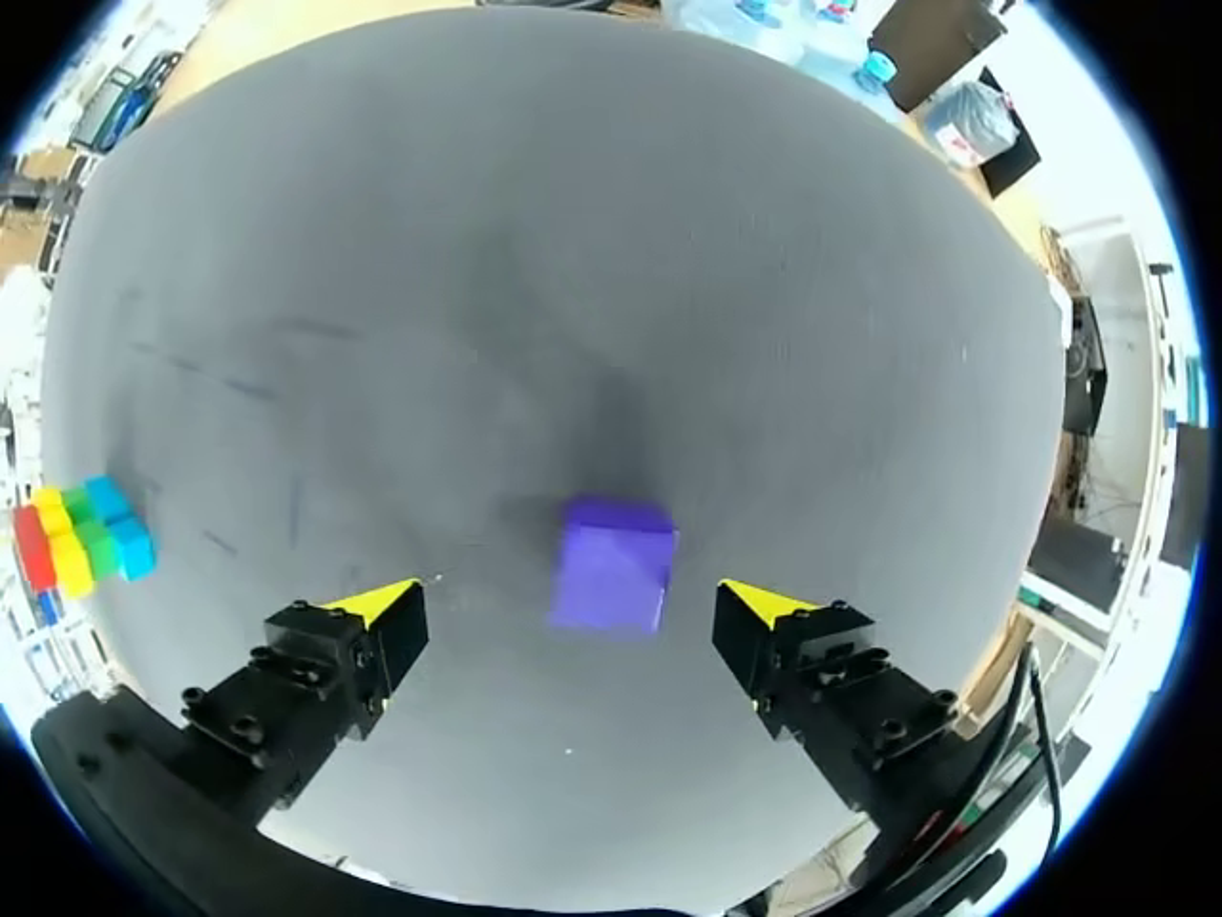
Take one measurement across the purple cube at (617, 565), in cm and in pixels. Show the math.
Actual span: about 3.0 cm
Edges: (557, 558), (671, 573)
Span in the image = sqrt((671 - 557)^2 + (573 - 558)^2) = 115 px
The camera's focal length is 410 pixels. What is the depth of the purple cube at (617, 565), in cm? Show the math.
Distance = focal length * actual span / span in the image = 410 * 3.0 / 115 = 10.7 cm
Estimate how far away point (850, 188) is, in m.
0.115
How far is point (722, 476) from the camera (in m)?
0.131
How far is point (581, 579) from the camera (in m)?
0.103
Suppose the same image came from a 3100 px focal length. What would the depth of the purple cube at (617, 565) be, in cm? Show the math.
Distance = focal length * actual span / span in the image = 3100 * 3.0 / 115 = 80.9 cm
